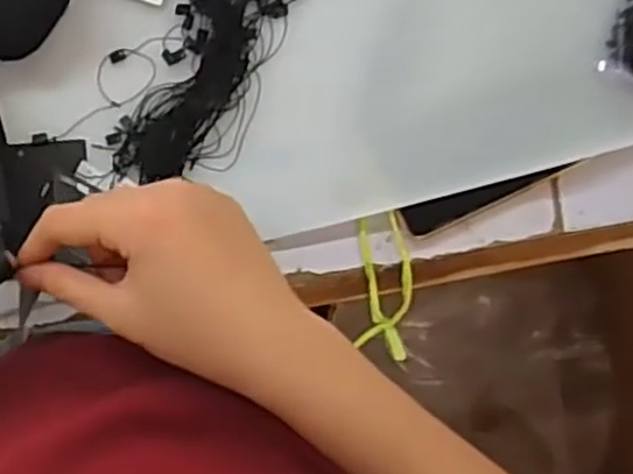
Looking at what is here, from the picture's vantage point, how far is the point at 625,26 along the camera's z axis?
0.564m

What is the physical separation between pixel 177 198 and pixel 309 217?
216 mm

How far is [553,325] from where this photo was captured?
1.210 meters

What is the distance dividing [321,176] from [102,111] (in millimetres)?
152

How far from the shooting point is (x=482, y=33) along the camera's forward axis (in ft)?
1.830

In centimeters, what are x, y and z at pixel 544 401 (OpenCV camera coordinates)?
(30.5, 23.1, 120.7)

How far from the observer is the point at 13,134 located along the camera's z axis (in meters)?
0.497

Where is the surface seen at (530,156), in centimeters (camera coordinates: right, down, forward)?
(13.1, -5.1, 56.0)

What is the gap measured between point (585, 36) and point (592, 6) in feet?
0.068

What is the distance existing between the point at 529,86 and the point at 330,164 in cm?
13.6

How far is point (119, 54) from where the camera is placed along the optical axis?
51.5 centimetres

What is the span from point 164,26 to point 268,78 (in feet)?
0.249

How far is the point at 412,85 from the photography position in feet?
1.815

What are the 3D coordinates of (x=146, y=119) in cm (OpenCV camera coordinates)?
(-11.4, -7.8, 51.8)

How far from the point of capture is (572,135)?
0.567 meters

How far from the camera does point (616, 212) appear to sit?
0.598 metres

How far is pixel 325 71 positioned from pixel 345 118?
0.033m

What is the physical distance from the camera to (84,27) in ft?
1.671
